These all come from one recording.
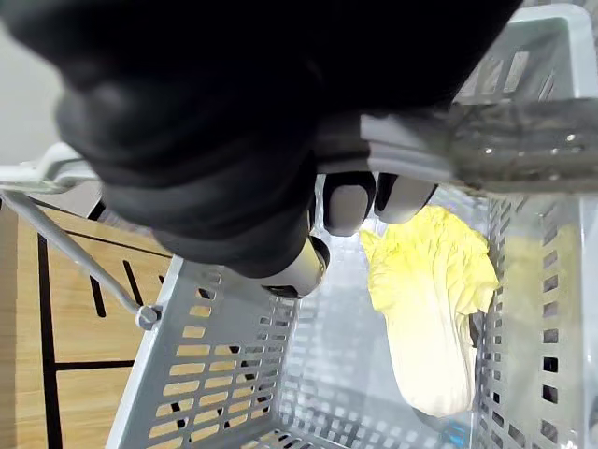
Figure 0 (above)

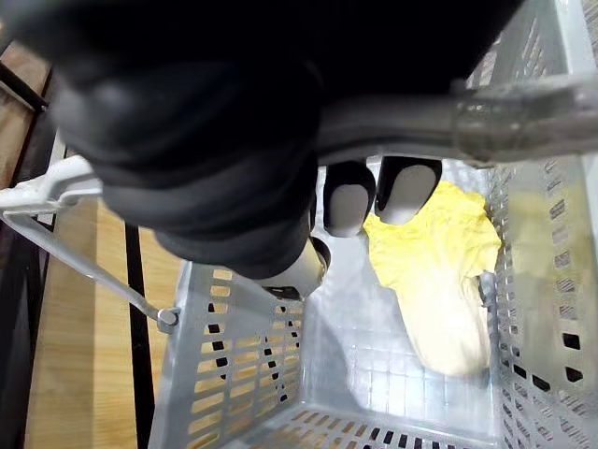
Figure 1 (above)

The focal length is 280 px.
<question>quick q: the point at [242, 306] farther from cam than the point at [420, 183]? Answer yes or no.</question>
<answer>yes</answer>
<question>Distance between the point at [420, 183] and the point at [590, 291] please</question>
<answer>8.2 cm</answer>
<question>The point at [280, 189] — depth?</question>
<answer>6.0 cm</answer>
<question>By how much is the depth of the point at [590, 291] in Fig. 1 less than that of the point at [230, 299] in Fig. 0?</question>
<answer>14.7 cm</answer>
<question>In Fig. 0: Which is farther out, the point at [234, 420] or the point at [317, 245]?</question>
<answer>the point at [234, 420]</answer>
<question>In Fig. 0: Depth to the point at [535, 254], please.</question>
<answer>15.4 cm</answer>
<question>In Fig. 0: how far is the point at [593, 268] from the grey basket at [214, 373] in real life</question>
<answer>25.2 cm</answer>
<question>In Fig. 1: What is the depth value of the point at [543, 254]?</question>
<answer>14.6 cm</answer>
